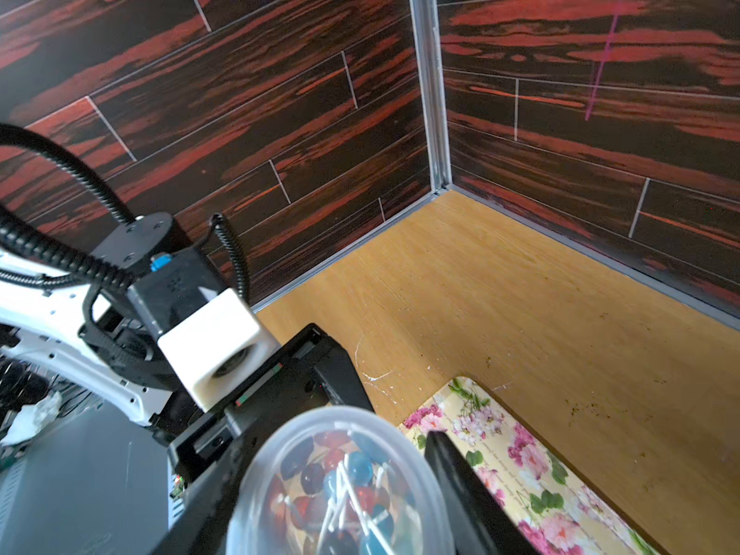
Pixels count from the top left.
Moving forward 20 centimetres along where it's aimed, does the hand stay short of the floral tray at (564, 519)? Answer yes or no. No.
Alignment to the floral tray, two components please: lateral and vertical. 26.0 centimetres to the right, 29.7 centimetres down.
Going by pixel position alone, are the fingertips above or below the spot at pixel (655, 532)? Above.
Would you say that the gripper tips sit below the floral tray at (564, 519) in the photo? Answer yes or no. No.
